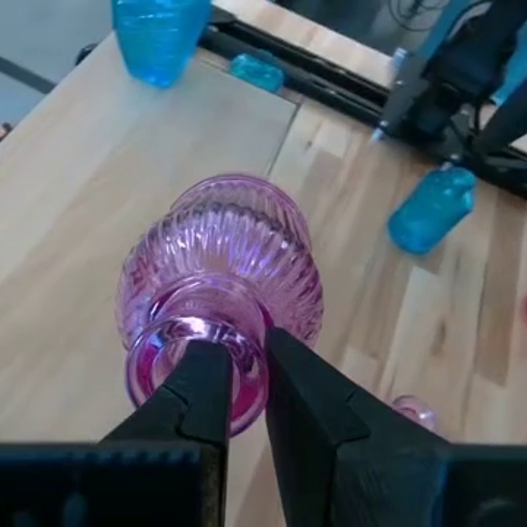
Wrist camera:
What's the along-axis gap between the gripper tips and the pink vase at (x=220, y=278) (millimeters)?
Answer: 14 mm
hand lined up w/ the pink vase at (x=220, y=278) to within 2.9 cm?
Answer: yep
